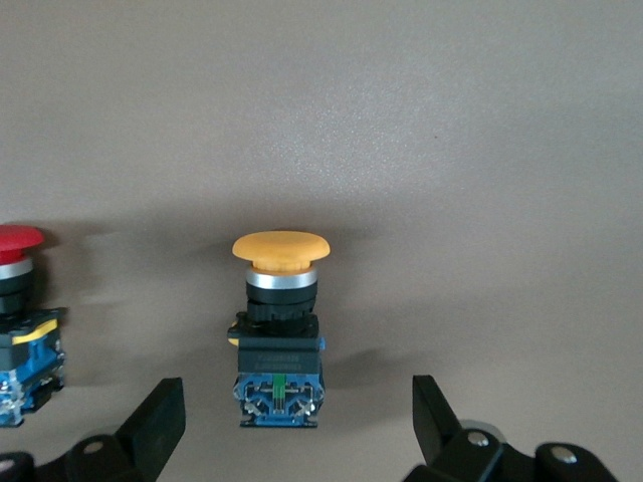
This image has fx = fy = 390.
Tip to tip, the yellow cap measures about 4.1 cm.
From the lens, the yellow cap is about 16.0 cm away.
